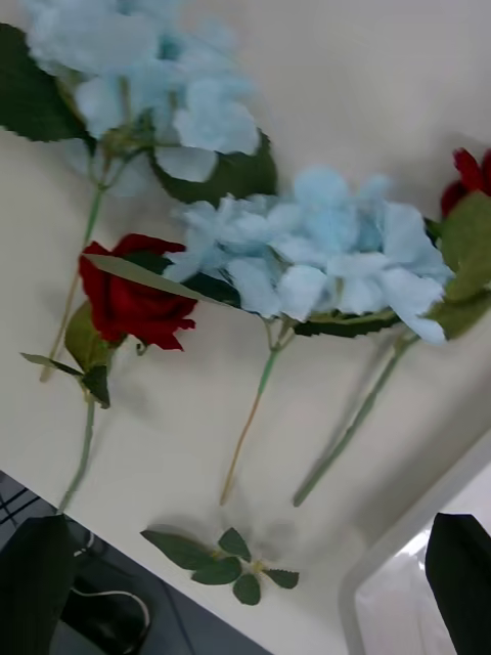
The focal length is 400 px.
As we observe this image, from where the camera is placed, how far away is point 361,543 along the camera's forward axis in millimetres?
338

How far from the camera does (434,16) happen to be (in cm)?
23.2

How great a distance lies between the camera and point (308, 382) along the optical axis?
31.0 cm

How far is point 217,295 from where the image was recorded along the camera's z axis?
0.23m

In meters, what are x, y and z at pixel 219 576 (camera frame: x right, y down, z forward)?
(-0.020, 0.234, 0.377)

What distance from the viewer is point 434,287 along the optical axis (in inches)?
7.55

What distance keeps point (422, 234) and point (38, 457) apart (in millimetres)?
394

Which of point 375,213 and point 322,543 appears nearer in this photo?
point 375,213

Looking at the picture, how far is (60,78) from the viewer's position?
226mm

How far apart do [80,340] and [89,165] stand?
0.13 metres

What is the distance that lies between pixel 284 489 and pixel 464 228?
243mm

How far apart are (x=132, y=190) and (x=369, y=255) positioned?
0.19 meters

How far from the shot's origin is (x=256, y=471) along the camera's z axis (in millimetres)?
343

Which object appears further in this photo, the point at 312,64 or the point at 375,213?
the point at 312,64

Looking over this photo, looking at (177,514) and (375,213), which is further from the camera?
(177,514)

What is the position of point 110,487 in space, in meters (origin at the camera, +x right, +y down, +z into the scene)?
(-0.125, 0.153, 0.386)

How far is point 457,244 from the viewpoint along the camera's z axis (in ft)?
0.73

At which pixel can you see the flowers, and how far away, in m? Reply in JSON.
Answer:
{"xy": [307, 255], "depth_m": 0.191}
